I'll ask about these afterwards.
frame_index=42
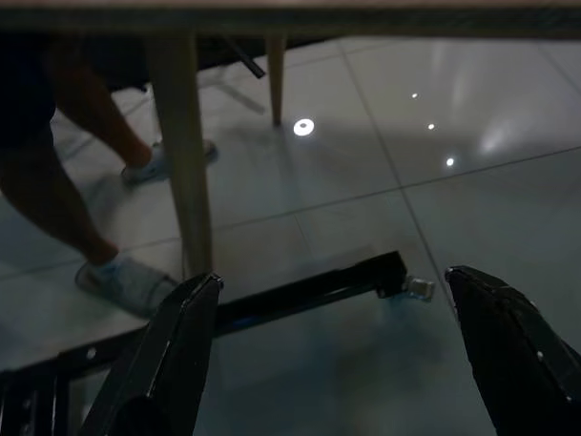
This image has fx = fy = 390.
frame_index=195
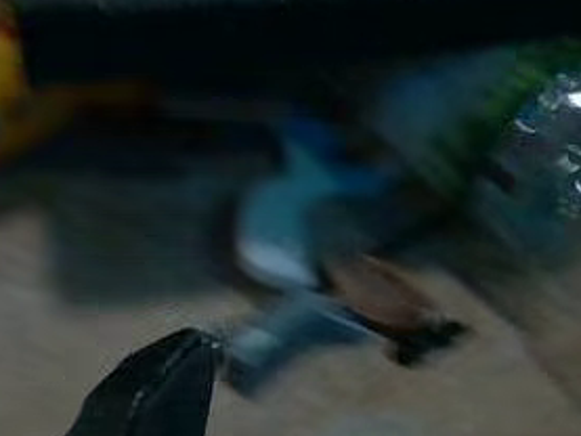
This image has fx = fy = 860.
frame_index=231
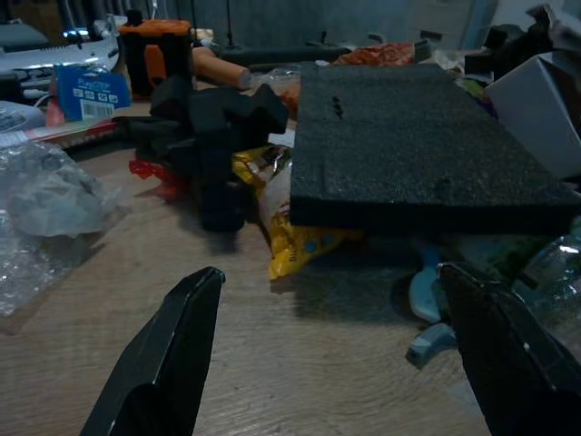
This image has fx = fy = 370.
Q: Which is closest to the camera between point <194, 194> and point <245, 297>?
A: point <245, 297>
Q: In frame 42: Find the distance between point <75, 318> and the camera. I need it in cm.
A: 92.5
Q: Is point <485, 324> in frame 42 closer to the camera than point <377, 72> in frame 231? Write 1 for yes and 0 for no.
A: 1
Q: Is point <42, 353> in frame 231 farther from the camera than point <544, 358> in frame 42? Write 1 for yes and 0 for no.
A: 1
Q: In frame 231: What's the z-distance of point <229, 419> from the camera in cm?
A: 16.3
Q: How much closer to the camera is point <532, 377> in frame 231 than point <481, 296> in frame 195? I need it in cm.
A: 15.2
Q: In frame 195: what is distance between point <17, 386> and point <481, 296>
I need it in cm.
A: 11.2
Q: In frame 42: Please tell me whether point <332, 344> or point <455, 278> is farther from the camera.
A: point <332, 344>
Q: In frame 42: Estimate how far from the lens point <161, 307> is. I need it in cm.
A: 8.6
